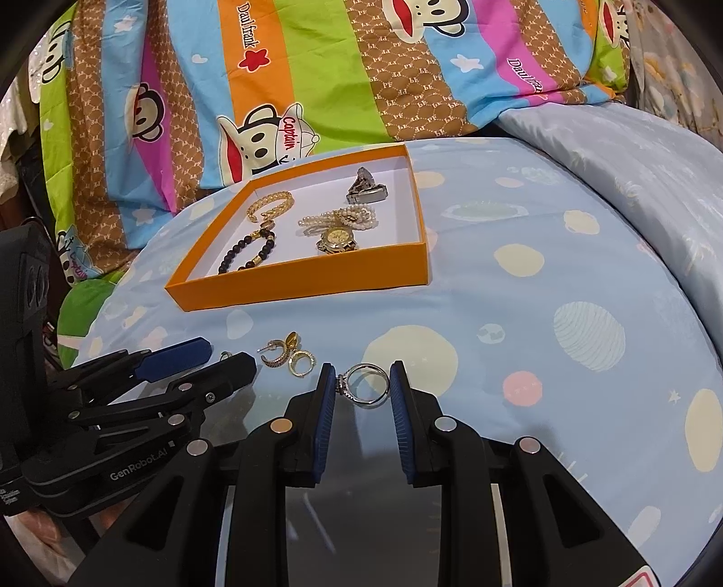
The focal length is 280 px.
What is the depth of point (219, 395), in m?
0.116
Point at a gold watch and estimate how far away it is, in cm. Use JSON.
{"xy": [337, 239], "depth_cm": 20.0}
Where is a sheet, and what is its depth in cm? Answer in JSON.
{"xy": [551, 327], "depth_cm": 12.7}
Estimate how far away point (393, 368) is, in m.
0.115
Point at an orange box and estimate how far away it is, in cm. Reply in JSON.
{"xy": [390, 258], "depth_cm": 15.7}
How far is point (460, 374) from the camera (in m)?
0.126
